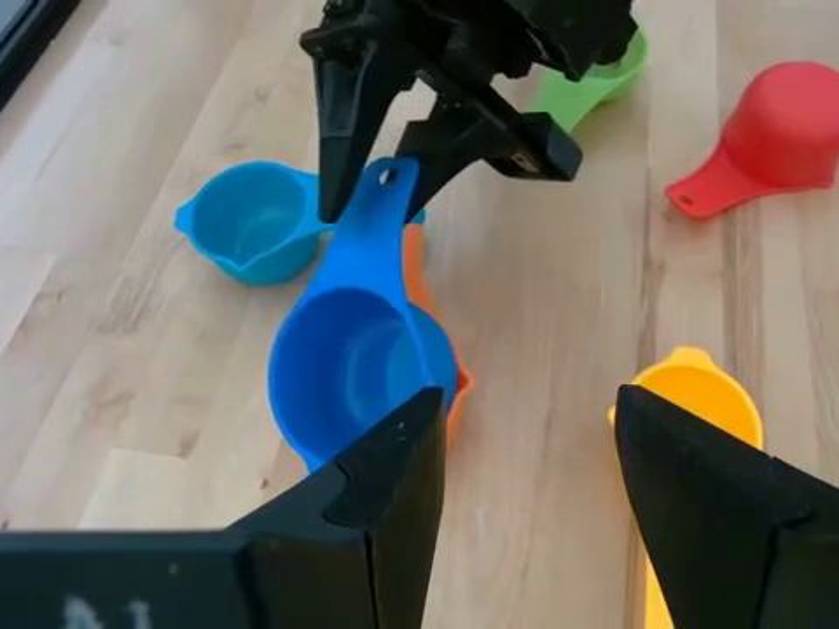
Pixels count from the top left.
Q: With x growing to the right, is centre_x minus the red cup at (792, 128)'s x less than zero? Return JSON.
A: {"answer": "yes"}
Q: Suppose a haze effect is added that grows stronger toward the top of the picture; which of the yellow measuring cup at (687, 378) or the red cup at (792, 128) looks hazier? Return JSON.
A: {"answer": "the red cup"}
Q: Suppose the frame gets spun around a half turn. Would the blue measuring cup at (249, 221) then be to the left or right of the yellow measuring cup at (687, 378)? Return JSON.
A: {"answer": "right"}
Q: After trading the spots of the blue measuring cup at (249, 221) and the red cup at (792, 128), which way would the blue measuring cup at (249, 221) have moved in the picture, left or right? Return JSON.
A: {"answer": "right"}
